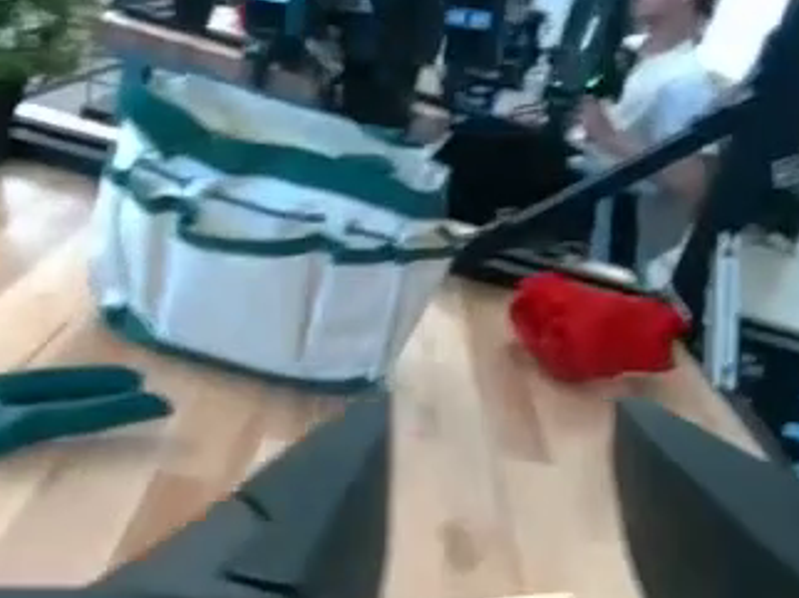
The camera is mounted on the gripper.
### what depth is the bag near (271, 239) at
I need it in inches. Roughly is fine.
17 inches

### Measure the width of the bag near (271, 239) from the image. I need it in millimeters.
205 millimeters

